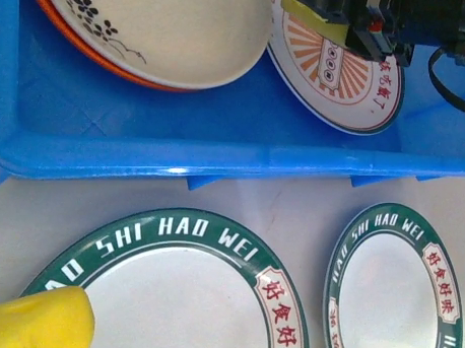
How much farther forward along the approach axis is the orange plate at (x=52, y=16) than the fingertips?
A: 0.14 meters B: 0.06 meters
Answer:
A
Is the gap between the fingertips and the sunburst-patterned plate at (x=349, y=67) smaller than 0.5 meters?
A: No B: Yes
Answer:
B
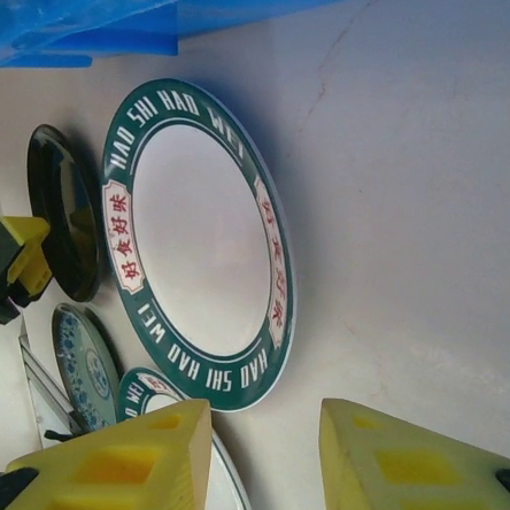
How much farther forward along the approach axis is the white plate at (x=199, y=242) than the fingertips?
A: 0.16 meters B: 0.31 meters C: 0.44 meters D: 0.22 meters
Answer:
A
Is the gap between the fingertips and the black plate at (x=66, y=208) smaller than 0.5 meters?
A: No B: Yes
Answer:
B
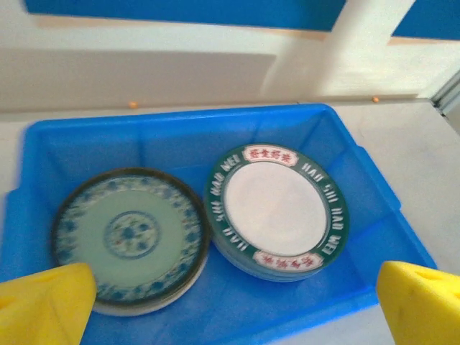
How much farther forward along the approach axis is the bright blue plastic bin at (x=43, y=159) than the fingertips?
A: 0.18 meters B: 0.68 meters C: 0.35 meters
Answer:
A
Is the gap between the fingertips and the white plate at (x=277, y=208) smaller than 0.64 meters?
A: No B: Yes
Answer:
B
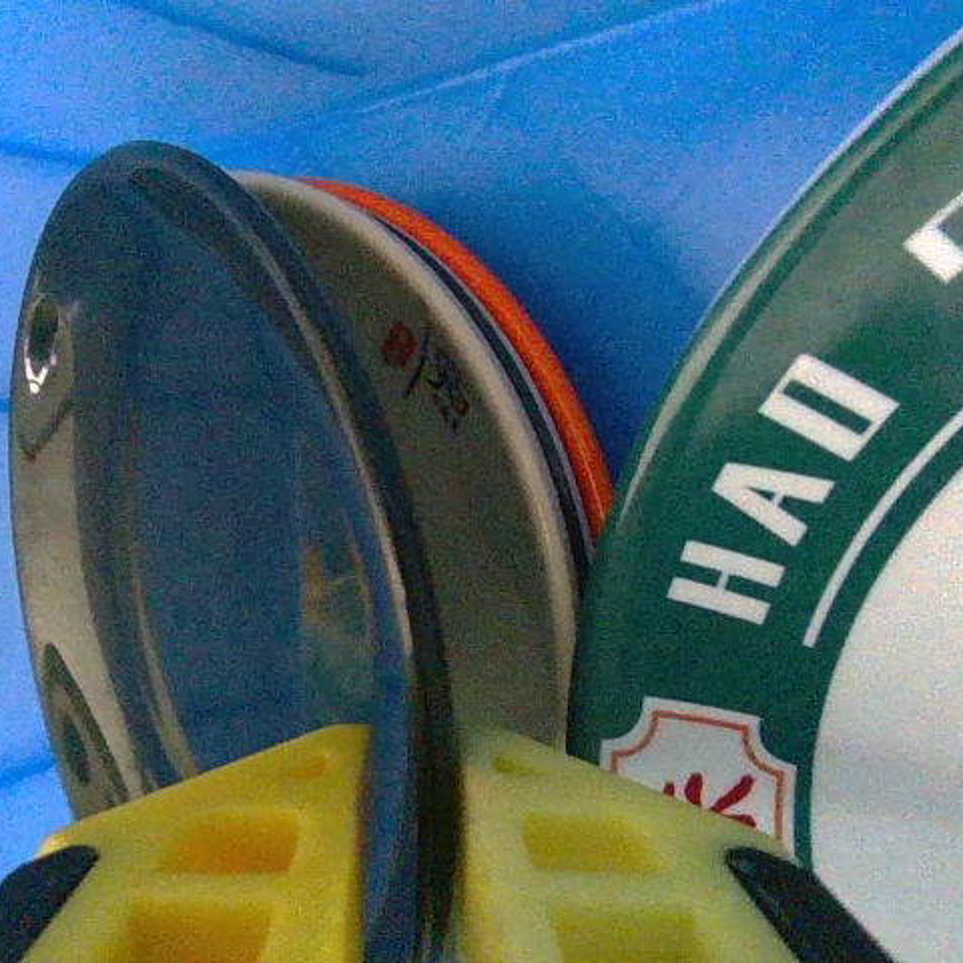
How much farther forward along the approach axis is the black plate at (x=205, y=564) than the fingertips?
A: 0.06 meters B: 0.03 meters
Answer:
A
